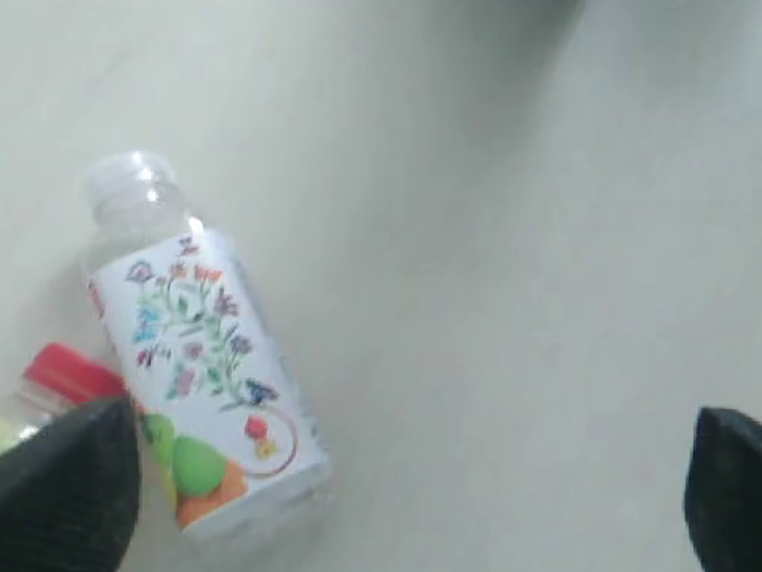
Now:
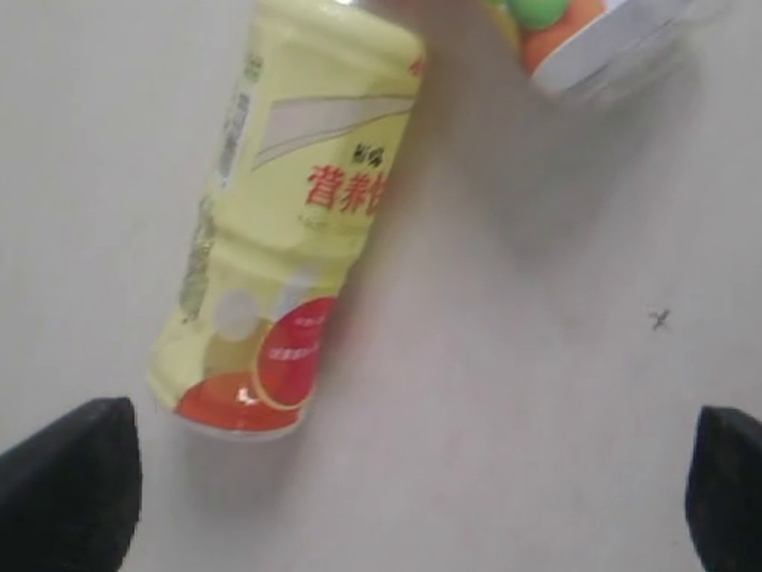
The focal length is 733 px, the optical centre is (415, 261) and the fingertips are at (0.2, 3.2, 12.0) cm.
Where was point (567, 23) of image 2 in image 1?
[217, 496]
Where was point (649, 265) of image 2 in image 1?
out of view
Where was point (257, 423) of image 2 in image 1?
out of view
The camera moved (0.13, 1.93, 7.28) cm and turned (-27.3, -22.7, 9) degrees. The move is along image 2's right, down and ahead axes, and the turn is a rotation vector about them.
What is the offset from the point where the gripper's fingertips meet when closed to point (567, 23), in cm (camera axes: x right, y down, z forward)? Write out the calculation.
In image 1: (217, 496)
Lens distortion: small
Without the rotation = (217, 496) rotated by (27.3, 22.7, -9) degrees = (528, 137)
Disparity in y = 137 − 23 = 114 px
Pixels from centre = 137 − 261 = -124 px
Depth = (focal length × move down − pixels from centre × move ahead) / disparity = (733 × 1.93 − (-124) × 7.28) / 114 = (1414.69 − (-902.72)) / 114 = 2317.41 / 114 = 20.3 cm
Right of the camera = (x − centre x) × depth / focal length = (567 − 415) × 20.3 / 733 = 4.2 cm
Down from the camera = (y − centre y) × depth / focal length = (23 − 261) × 20.3 / 733 = -6.6 cm
From the fingertips = (right, down, depth) − fingertips = (4.2, -6.6, 20.3) − (0.2, 3.2, 12.0) = (4.0, -9.8, 8.3) cm
Between the fingers? no
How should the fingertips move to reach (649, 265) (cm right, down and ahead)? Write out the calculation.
In image 1: out of view, so can't triangulate
Depth ≈ 26.8 cm
Right of the camera = (x − centre x) × depth / focal length = (649 − 415) × 26.8 / 733 = 8.6 cm
Down from the camera = (y − centre y) × depth / focal length = (265 − 261) × 26.8 / 733 = 0.1 cm
From the fingertips = (right, down, depth) − fingertips = (8.6, 0.1, 26.8) − (0.2, 3.2, 12.0) = (8.4, -3.1, 14.8) cm
Between the fingers? no
